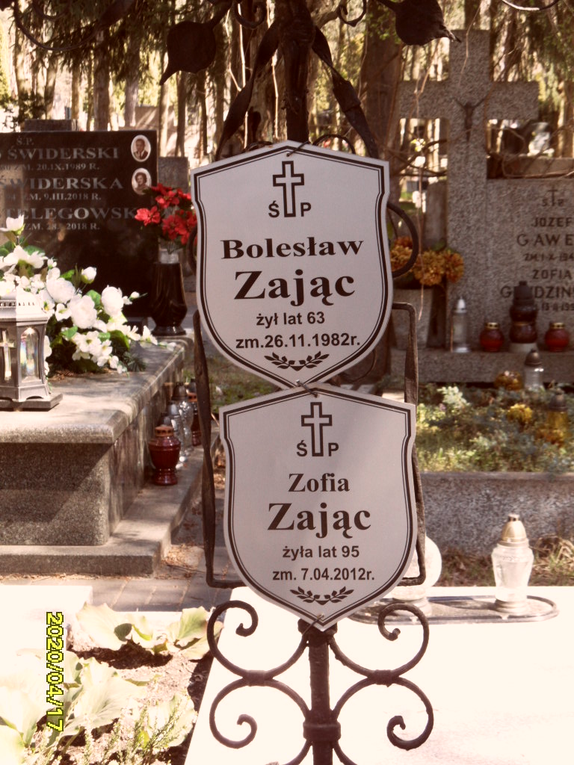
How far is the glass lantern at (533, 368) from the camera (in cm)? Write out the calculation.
Opposite edges: (533, 349), (533, 393)
Physical size ≈ 18.9 cm
Size in the image = 393 − 349 = 44 px
Focal length ≈ 1770 px
Distance from the camera = focal length × physical size / size in the image = 1770 × 18.9 / 44 = 760.3 cm
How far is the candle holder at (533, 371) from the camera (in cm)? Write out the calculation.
Opposite edges: (534, 349), (534, 392)
Physical size ≈ 18.8 cm
Size in the image = 392 − 349 = 43 px
Distance from the camera = focal length × physical size / size in the image = 1770 × 18.8 / 43 = 773.9 cm
